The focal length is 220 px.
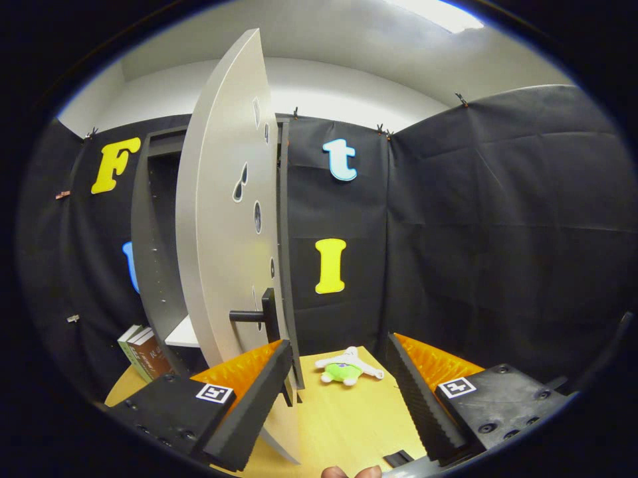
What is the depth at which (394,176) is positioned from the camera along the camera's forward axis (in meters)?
1.097

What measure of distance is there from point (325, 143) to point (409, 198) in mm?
532

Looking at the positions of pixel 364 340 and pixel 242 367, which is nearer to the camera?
pixel 242 367

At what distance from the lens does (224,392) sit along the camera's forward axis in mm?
64

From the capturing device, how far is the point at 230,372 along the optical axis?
0.088 meters

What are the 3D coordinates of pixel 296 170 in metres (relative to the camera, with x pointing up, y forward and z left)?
(0.370, 0.985, 0.112)

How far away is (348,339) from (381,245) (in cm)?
62.1

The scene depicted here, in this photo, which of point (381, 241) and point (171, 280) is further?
point (381, 241)

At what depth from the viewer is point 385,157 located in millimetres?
1098

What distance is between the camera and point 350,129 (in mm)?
1045

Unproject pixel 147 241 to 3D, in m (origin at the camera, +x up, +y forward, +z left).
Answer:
(-0.003, 0.441, 0.450)

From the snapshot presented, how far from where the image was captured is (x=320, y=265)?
1.023 meters

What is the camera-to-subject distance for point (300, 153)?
3.216 feet

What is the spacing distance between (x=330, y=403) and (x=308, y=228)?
84.2cm

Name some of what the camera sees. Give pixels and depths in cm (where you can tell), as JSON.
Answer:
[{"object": "white shelf", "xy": [185, 334], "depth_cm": 49.0}, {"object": "light wooden tabletop", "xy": [343, 425]}, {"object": "tall dark grey cabinet", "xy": [153, 252], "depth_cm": 46.9}, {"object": "small green-and-white plush toy", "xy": [344, 369]}]

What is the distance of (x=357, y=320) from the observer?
3.537 ft

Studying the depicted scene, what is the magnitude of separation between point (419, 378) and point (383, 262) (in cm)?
106.4

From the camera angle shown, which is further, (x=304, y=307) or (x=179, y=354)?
(x=304, y=307)
